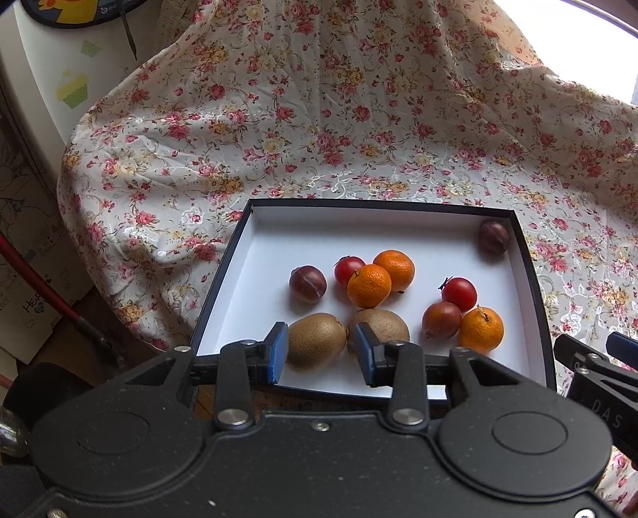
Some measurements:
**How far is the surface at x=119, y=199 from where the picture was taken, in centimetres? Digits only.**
31.2

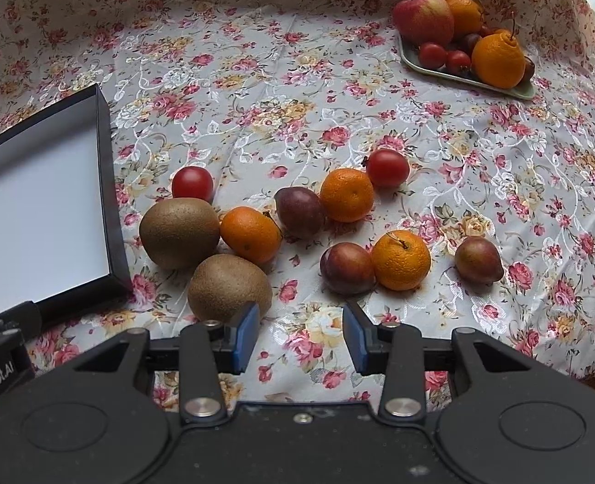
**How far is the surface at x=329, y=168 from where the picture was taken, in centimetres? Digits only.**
27.9

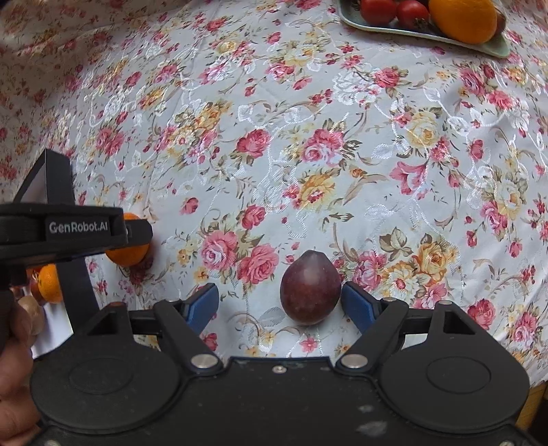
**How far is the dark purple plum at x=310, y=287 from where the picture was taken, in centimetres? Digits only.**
12.9

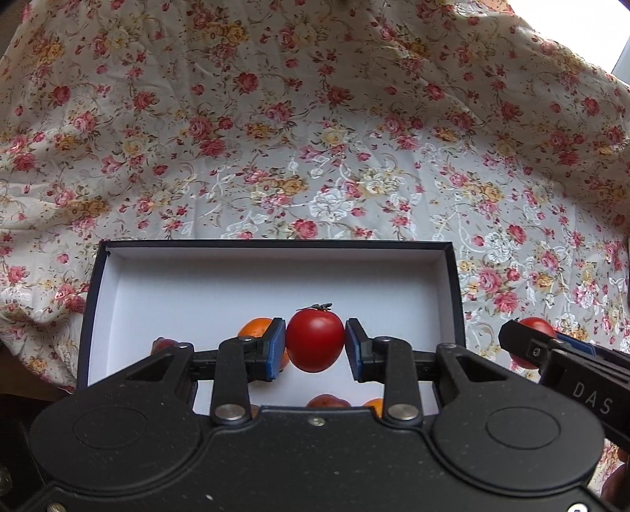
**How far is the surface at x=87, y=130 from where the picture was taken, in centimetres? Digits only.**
22.3

